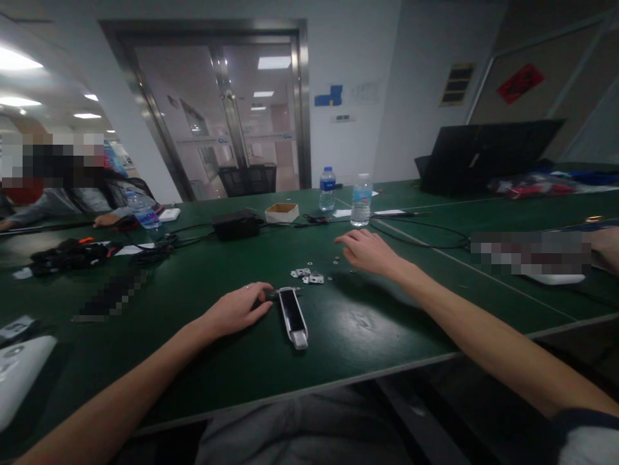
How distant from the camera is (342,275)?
45.2cm

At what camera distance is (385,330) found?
0.33m

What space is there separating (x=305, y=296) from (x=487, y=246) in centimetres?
46.6

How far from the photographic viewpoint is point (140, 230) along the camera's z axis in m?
0.82

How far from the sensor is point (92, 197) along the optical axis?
1049 mm

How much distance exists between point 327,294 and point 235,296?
173 millimetres

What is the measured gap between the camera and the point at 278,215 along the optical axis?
2.446 feet

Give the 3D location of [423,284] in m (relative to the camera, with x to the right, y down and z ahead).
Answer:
(0.171, 0.106, 0.332)

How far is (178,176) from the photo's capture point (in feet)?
8.11

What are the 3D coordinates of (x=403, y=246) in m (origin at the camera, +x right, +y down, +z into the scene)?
(0.254, 0.050, 0.592)

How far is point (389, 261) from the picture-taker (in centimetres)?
36.3

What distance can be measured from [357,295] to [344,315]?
0.06 meters

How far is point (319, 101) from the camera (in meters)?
2.42

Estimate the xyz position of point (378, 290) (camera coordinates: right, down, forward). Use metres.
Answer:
(0.131, 0.147, 0.409)

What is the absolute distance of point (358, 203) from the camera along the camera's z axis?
2.173 ft
